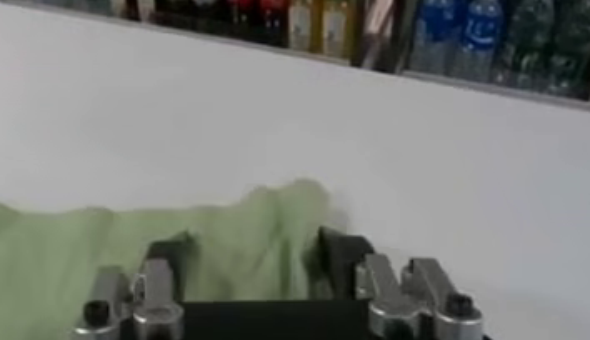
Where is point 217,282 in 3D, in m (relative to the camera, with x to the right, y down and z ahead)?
(-0.031, 0.044, 0.220)

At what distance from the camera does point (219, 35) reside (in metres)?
1.169

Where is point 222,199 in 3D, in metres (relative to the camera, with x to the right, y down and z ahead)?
(-0.034, 0.013, 0.257)

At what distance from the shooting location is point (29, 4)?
1.285 m

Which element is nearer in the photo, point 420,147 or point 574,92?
point 420,147

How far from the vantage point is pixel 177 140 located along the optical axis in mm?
287

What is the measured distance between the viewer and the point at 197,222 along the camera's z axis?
0.243 meters

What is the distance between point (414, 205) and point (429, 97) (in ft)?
0.284

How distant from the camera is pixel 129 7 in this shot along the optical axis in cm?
121.1

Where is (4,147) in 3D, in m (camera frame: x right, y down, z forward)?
(-0.154, -0.012, 0.279)

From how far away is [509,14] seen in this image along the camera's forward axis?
998mm

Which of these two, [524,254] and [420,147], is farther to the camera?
[420,147]

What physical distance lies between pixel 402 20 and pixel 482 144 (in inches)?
30.72

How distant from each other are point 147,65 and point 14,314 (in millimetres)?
179

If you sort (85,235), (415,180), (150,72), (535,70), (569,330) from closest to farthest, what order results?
(569,330), (85,235), (415,180), (150,72), (535,70)

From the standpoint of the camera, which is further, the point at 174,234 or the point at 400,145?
the point at 400,145

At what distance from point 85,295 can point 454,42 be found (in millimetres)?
936

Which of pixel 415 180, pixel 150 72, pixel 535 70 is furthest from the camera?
pixel 535 70

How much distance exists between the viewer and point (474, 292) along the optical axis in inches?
8.83

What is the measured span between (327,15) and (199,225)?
2.933 feet

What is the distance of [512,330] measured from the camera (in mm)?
213

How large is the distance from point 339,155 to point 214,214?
72mm

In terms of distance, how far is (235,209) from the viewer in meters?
0.247
